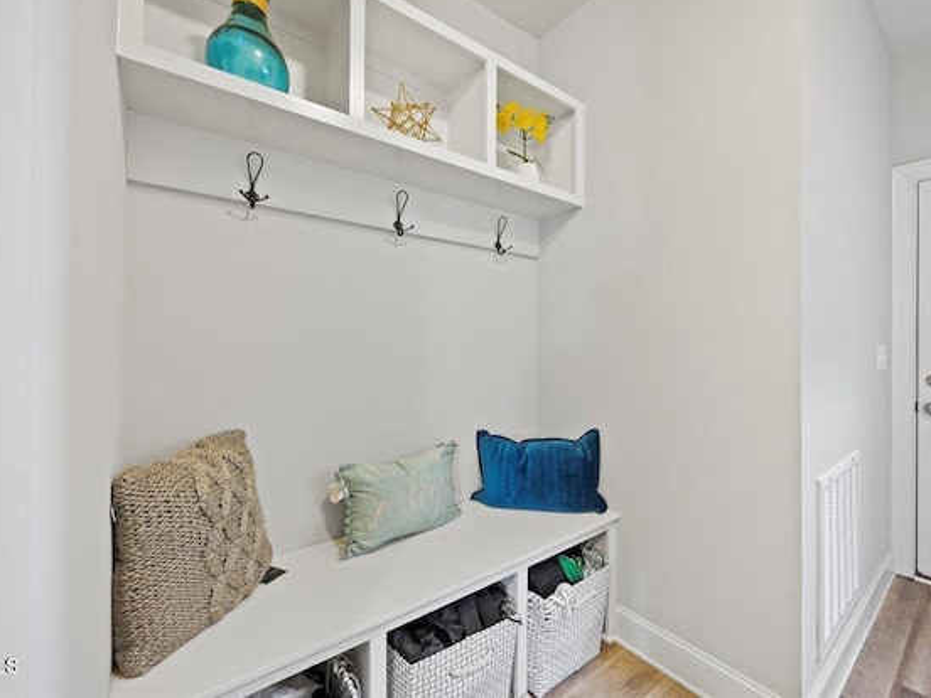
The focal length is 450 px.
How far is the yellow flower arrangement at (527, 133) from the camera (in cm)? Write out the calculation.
Edge pixels: (533, 108), (519, 163)
Physical size ≈ 22.3 cm
Size in pixels = √((533 - 519)² + (163 - 108)²) = 57 px
Depth = focal length × physical size / size in pixels = 450 × 22.3 / 57 = 176.1 cm
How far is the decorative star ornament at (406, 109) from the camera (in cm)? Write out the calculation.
Edge pixels: (371, 108), (441, 139)
Physical size ≈ 26.0 cm
Size in pixels = √((441 - 371)² + (139 - 108)²) = 77 px
Depth = focal length × physical size / size in pixels = 450 × 26.0 / 77 = 151.9 cm
